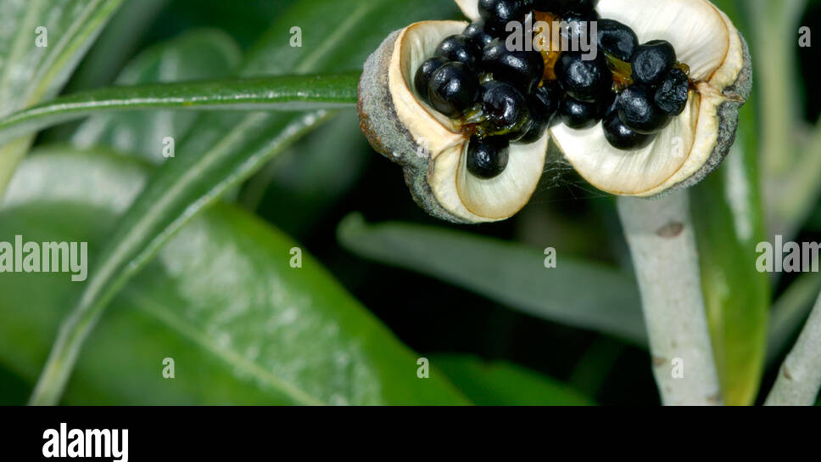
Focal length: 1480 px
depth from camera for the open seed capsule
It's about 11.3 centimeters away.
